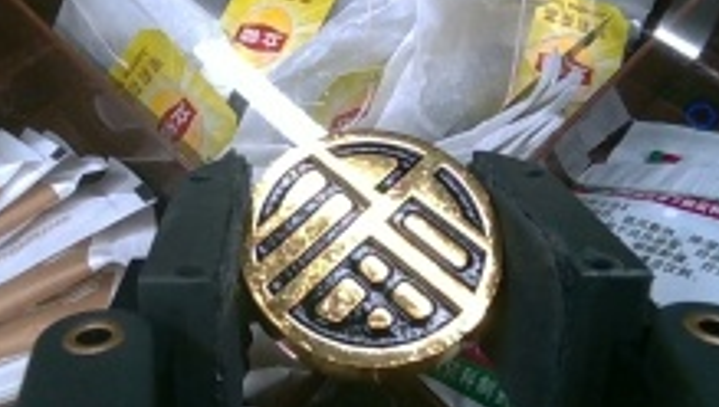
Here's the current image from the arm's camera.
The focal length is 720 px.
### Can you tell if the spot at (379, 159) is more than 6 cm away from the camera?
yep

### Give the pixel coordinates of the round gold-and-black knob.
(369, 254)

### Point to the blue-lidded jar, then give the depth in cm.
blue-lidded jar not visible

